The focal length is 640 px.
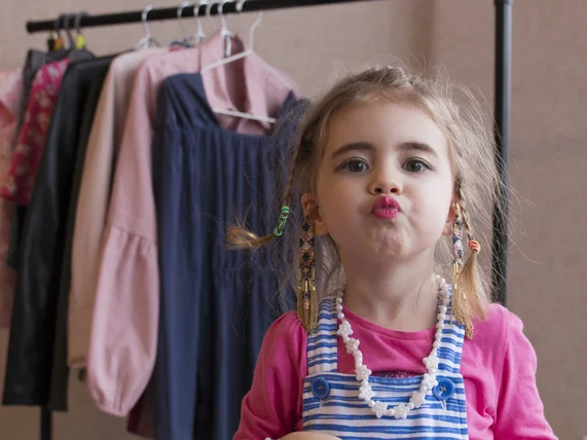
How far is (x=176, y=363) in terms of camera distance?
1187mm

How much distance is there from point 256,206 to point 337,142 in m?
0.57

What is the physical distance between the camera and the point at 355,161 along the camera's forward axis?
2.22 feet

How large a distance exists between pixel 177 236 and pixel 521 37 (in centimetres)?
85

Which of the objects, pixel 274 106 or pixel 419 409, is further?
pixel 274 106

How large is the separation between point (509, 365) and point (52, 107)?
1084 mm

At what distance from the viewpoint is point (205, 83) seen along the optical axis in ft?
4.35

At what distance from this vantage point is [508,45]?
1.04 m

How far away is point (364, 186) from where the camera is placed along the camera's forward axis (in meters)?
0.65

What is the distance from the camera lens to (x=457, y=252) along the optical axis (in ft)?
2.32

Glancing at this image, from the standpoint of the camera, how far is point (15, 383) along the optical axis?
1276 mm

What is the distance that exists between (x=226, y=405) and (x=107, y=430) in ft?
2.31

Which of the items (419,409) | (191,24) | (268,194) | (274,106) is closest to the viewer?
(419,409)

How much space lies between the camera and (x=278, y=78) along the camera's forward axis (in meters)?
1.43

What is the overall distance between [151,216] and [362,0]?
1.87 feet

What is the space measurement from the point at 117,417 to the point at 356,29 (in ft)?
4.01

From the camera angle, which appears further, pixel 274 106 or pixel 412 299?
pixel 274 106

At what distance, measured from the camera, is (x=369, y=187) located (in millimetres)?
647

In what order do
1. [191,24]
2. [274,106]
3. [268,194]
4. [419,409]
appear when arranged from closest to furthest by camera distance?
[419,409]
[268,194]
[274,106]
[191,24]

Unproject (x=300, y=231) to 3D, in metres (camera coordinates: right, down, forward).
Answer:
(0.01, 0.01, 0.76)

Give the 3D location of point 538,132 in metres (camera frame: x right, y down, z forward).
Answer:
(0.52, -0.19, 1.35)

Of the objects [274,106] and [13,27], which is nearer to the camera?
[274,106]

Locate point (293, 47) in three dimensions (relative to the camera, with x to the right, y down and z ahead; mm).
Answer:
(0, -455, 1691)
